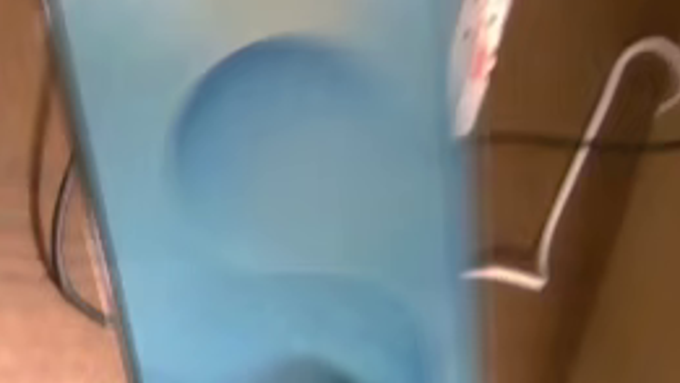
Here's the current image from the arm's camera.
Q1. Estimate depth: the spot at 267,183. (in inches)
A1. approx. 5.8 in

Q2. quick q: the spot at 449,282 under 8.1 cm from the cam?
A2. nope

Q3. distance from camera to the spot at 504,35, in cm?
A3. approx. 63.3 cm

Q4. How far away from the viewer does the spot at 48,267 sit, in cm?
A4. approx. 35.0 cm

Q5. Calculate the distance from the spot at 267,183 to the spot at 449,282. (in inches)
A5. approx. 1.7 in

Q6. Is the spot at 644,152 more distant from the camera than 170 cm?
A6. nope

